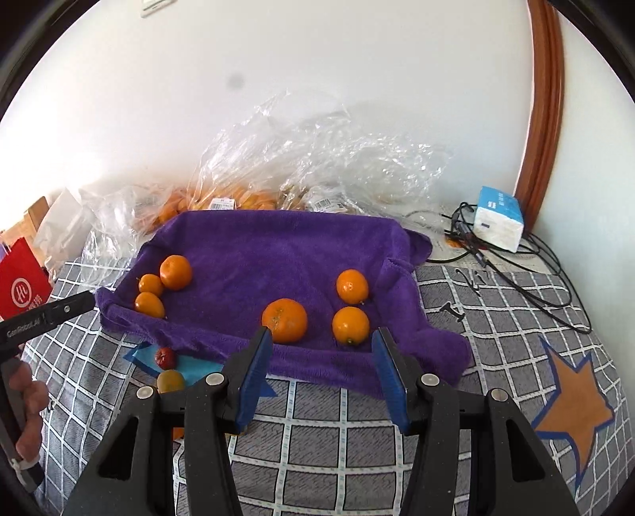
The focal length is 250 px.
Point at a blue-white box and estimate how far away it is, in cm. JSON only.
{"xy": [499, 224], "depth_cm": 31.2}
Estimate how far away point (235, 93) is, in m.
0.337
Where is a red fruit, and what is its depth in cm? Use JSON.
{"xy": [166, 357], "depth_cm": 18.3}
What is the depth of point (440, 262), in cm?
29.9
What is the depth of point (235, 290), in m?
0.264
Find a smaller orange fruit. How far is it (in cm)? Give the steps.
Location: (351, 326)
Endpoints: (350, 306), (350, 345)
Size in the image = 345 - 306 = 39 px
True size: about 3.3 cm
Distance from the camera = focal length * true size / size in the image = 250 * 3.3 / 39 = 21.2 cm
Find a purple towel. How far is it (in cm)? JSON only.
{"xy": [248, 258], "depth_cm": 30.4}
